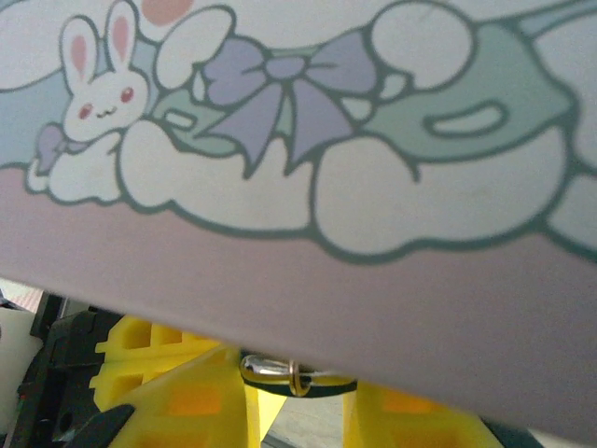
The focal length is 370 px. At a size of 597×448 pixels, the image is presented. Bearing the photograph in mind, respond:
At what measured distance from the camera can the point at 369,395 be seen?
6.5 centimetres

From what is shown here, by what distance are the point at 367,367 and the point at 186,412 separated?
0.033 meters

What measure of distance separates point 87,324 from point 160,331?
0.110 ft

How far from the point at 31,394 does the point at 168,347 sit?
0.212 feet

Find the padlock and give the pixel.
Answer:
[281,371]

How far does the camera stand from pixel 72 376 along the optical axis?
0.410ft

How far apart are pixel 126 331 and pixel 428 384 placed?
102 millimetres

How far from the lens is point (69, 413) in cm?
12.2

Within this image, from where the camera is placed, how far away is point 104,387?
0.368 feet

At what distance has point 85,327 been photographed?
12.9cm

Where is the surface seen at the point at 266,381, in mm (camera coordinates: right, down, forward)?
(-5, 30, 71)

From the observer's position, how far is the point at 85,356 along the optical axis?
0.409 ft

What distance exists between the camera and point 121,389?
110 mm

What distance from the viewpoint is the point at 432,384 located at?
48 mm

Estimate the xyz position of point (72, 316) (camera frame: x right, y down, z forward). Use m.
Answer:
(-0.083, 0.034, 0.136)
